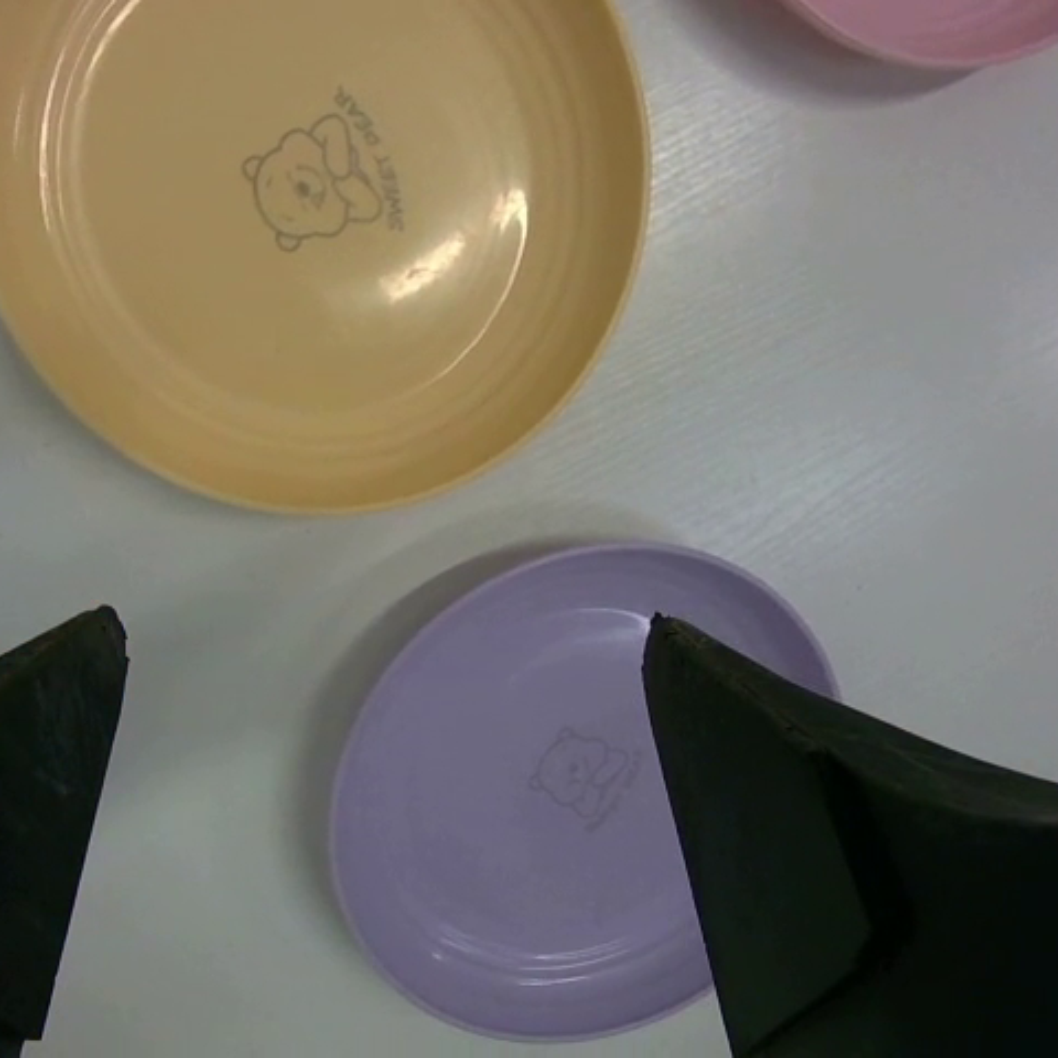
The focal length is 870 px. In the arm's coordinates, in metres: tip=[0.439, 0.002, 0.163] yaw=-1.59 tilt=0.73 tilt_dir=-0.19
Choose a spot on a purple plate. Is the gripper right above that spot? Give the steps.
Purple plate: at (512, 882)
Spot straight below the gripper: (339, 518)
Offset right in the picture ≈ 0.065 m
Offset up in the picture ≈ -0.146 m
Picture right, in the arm's axes = (cos(yaw), sin(yaw)) = (cos(-1.59), sin(-1.59)) = (-0.019, -1.000)
Picture up, in the arm's axes = (-sin(yaw), cos(yaw)) = (1.000, -0.019)
Move = offset right · picture right + offset up · picture up = 0.065 · (-0.019, -1.000) + (-0.146) · (1.000, -0.019) = (-0.147, -0.062) m
Goal = tip + move = (0.439, 0.002) + (-0.147, -0.062) = (0.292, -0.060) m
Length of the move = √((-0.147)² + (-0.062)²) = 0.160 m
Lined up (within 0.02 m)? 0.160 ≥ 0.02, so no
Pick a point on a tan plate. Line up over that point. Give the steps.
Tan plate: at (311, 247)
Spot straight below the gripper: (339, 518)
Offset right in the picture ≈ -0.007 m
Offset up in the picture ≈ 0.087 m
Picture right, in the arm's axes = (cos(yaw), sin(yaw)) = (cos(-1.59), sin(-1.59)) = (-0.019, -1.000)
Picture up, in the arm's axes = (-sin(yaw), cos(yaw)) = (1.000, -0.019)
Move = offset right · picture right + offset up · picture up = -0.007 · (-0.019, -1.000) + 0.087 · (1.000, -0.019) = (0.087, 0.005) m
Goal = tip + move = (0.439, 0.002) + (0.087, 0.005) = (0.526, 0.007) m
Length of the move = √(0.087² + 0.005²) = 0.087 m
Lined up before the move (within 0.02 m)? 0.087 ≥ 0.02, so no
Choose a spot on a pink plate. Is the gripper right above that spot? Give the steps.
Pink plate: at (946, 34)
Spot straight below the gripper: (339, 518)
Offset right in the picture ≈ 0.209 m
Offset up in the picture ≈ 0.162 m
Picture right, in the arm's axes = (cos(yaw), sin(yaw)) = (cos(-1.59), sin(-1.59)) = (-0.019, -1.000)
Picture up, in the arm's axes = (-sin(yaw), cos(yaw)) = (1.000, -0.019)
Move = offset right · picture right + offset up · picture up = 0.209 · (-0.019, -1.000) + 0.162 · (1.000, -0.019) = (0.158, -0.212) m
Goal = tip + move = (0.439, 0.002) + (0.158, -0.212) = (0.597, -0.210) m
Length of the move = √(0.158² + (-0.212)²) = 0.264 m
Lined up (within 0.02 m)? 0.264 ≥ 0.02, so no
